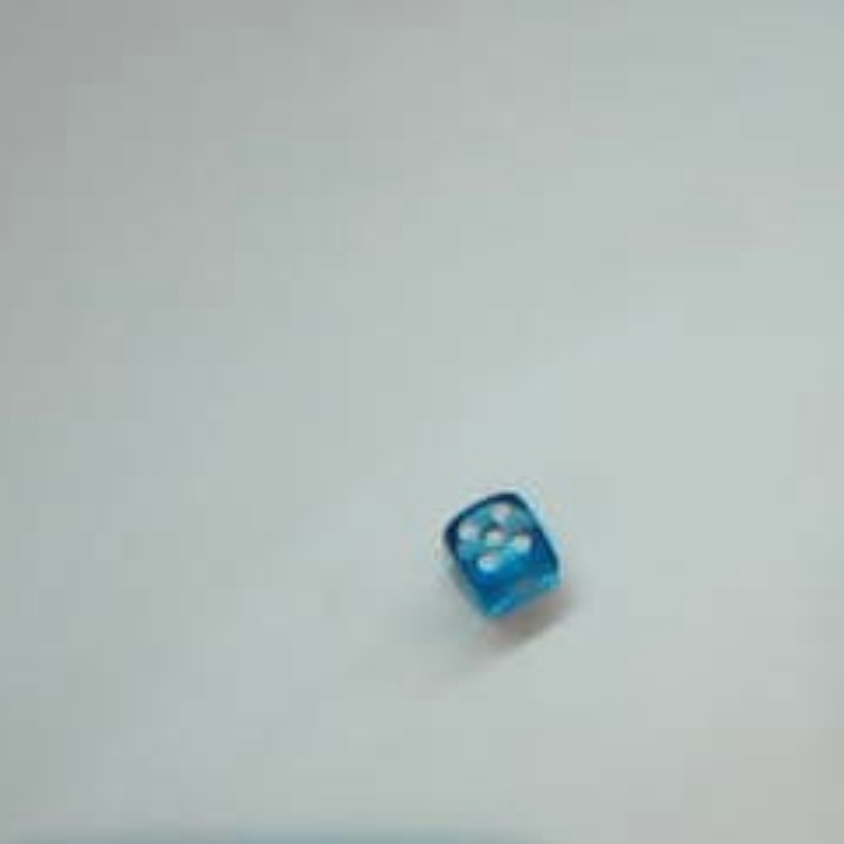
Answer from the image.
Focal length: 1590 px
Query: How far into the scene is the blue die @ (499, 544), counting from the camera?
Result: 19.9 centimetres
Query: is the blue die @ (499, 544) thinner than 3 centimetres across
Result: yes
